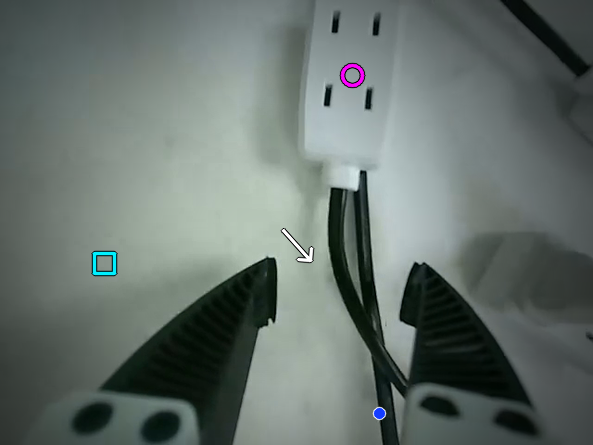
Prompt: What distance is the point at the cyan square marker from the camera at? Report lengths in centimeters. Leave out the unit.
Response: 13.6

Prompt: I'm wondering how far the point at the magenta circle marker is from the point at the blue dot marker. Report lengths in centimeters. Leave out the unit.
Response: 10.8

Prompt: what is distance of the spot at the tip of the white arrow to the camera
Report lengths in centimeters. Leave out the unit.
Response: 14.3

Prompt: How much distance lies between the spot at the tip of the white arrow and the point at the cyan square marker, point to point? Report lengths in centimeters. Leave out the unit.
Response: 6.7

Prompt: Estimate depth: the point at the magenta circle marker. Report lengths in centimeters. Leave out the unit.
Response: 12.6

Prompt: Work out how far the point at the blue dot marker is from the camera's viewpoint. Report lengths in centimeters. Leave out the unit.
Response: 13.8

